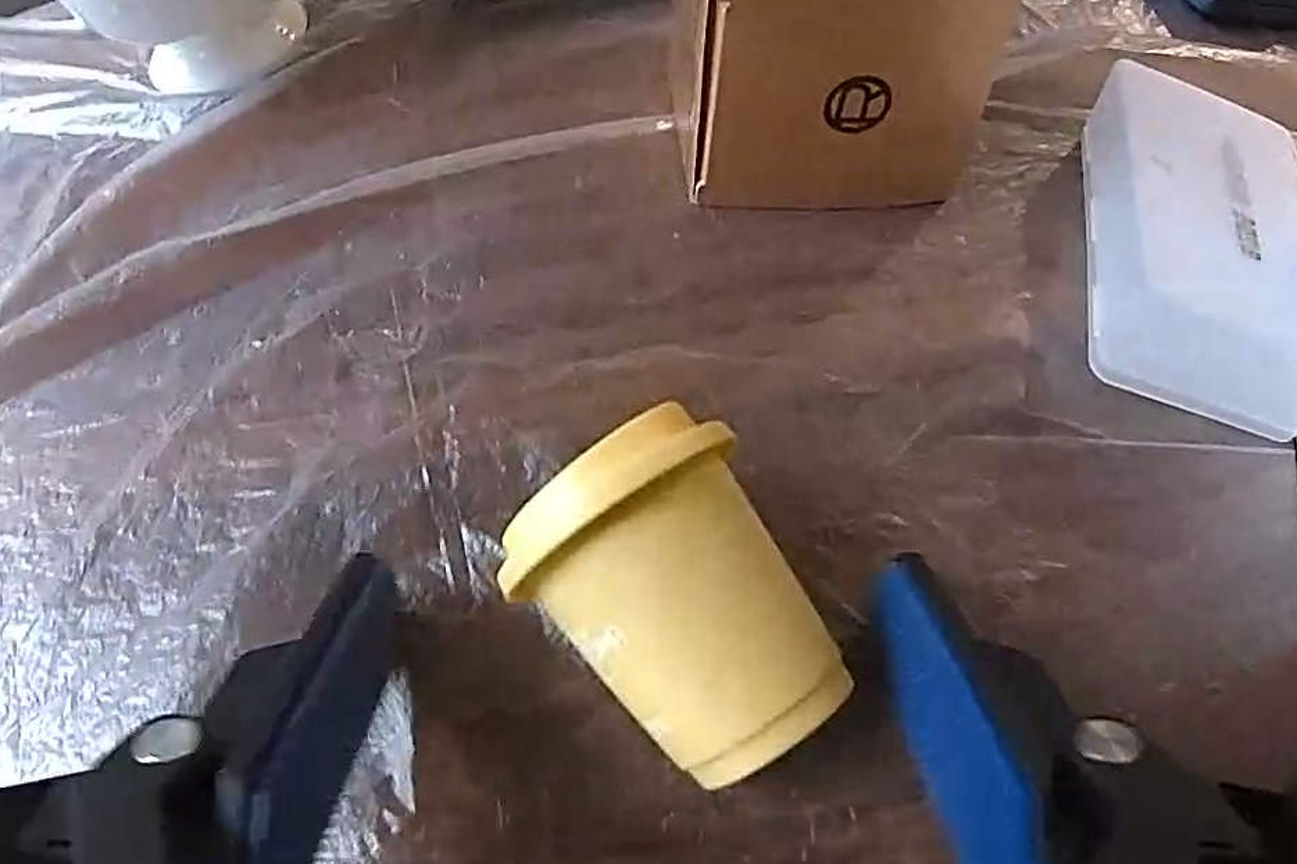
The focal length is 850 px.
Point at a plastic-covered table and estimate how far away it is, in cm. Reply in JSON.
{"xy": [82, 350], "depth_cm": 14.2}
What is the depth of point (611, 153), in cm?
17.2
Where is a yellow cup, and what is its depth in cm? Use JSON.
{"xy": [679, 591], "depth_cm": 9.5}
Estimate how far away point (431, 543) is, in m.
0.124
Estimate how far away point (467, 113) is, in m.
0.179
